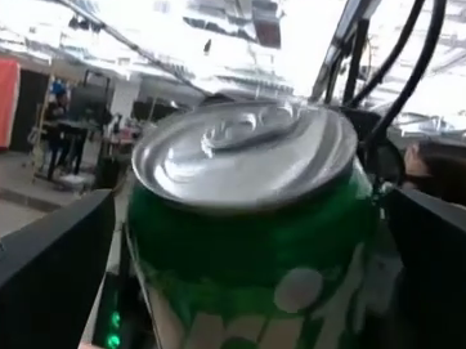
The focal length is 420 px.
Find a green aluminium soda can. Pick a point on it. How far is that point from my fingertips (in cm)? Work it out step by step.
Where the fingertips would meet: pixel (256, 208), depth ~ 11.0 cm
Green aluminium soda can: pixel (254, 210), depth ~ 9.1 cm
Ahead = object depth - fingertip depth = 9.1 - 11.0 = -1.9 cm
Right of the fingertips ~ -0.2 cm
Down from the fingertips ~ -0.3 cm
Straight-line distance = sqrt(ahead**2 + right**2 + down**2) = sqrt((-1.9)**2 + (-0.2)**2 + (-0.3)**2) = 1.9 cm
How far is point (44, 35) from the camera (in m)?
5.292
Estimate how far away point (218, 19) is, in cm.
513.0
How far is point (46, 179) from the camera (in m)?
5.511
